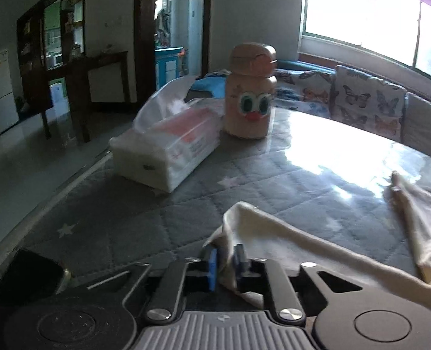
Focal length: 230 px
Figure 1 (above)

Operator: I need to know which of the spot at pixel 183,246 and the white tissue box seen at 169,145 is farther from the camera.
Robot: the white tissue box seen at 169,145
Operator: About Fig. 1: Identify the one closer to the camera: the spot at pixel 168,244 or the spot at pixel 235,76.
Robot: the spot at pixel 168,244
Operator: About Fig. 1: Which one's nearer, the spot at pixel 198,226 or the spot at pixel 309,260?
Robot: the spot at pixel 309,260
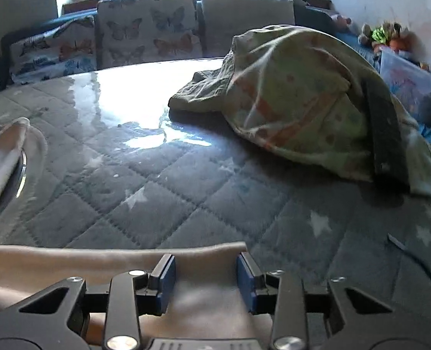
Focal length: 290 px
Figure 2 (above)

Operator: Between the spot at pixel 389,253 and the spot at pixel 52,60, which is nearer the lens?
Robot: the spot at pixel 389,253
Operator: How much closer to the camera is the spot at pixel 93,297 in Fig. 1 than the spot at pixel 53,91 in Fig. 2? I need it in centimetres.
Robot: 37.5 cm
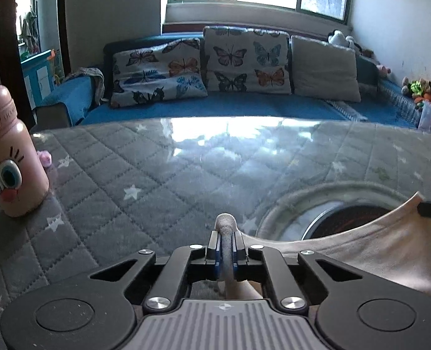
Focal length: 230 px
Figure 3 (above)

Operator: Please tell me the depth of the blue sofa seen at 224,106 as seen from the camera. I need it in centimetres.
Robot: 128.2 cm
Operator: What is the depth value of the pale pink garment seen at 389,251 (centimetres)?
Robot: 17.2 cm
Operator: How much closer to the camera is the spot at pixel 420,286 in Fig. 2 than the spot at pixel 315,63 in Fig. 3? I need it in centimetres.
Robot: 133.5 cm
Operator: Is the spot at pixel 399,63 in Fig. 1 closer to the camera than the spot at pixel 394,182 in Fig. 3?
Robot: no
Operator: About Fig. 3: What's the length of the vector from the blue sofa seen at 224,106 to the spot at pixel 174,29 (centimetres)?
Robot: 94.6 cm
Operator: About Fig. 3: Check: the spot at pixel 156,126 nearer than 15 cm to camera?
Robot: no
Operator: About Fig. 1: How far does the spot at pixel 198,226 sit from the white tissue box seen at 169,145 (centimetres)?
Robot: 8.6 cm
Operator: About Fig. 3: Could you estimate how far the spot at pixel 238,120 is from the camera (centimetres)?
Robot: 40.7 cm
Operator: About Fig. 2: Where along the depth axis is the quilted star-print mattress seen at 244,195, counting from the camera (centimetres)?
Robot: 23.2 cm
